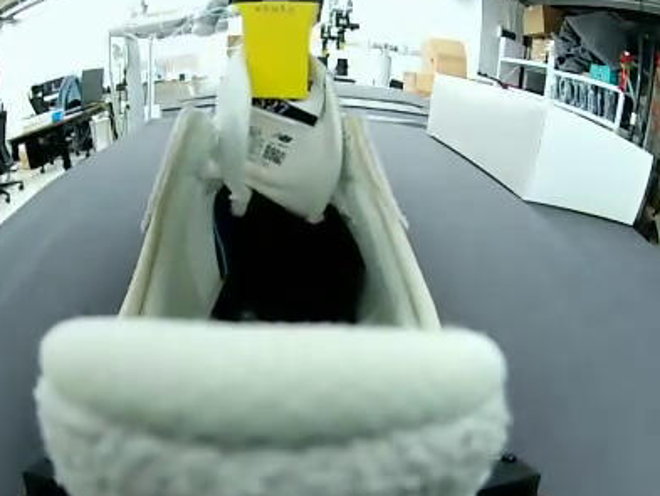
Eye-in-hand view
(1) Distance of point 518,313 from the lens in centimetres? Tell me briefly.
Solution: Measured from the camera, point 518,313 is 21.9 centimeters away.
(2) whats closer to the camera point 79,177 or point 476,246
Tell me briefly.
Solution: Of point 476,246 and point 79,177, the one nearer the lens is point 476,246.
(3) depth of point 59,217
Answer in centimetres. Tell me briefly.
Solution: Point 59,217 lies at roughly 29.9 centimeters from the camera.
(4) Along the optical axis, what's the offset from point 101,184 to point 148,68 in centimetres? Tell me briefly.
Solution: Along the optical axis, point 148,68 is offset behind point 101,184 by 129.4 centimeters.
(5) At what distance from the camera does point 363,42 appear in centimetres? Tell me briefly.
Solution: The estimated depth of point 363,42 from the camera is 344.5 centimeters.
